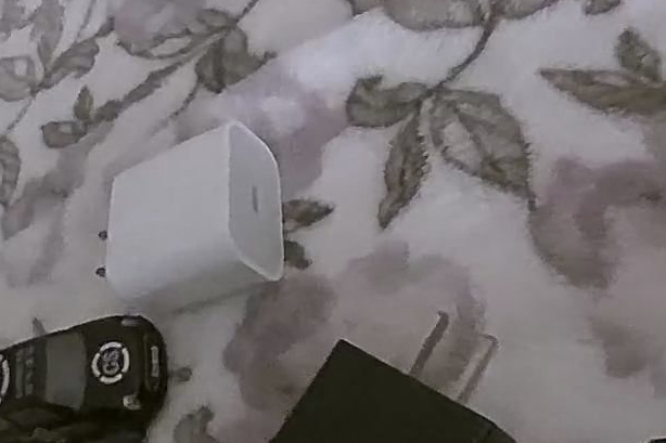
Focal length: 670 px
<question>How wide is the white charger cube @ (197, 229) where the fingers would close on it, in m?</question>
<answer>Approx. 0.050 metres</answer>
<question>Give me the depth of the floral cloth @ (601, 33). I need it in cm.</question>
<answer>Approx. 16.2 centimetres</answer>
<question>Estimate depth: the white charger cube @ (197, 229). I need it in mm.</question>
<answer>Approx. 160 millimetres</answer>
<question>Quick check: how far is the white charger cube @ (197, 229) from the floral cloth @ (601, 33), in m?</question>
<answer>Approx. 0.115 metres</answer>
